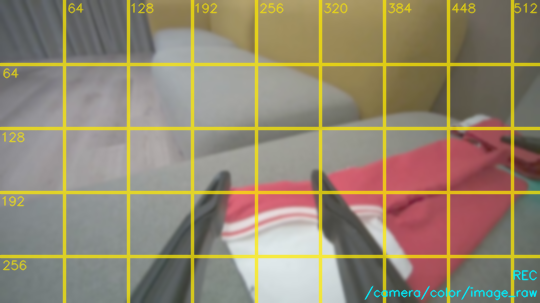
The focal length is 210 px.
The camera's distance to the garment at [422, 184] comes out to 261 millimeters.
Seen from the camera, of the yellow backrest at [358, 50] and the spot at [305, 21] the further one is the spot at [305, 21].
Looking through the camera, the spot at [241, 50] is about 1180 millimeters away.
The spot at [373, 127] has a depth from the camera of 447 millimeters.
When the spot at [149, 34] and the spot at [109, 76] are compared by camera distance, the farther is the spot at [149, 34].
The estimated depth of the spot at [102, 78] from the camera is 1799 millimeters.
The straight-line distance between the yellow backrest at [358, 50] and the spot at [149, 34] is 3144 millimeters.
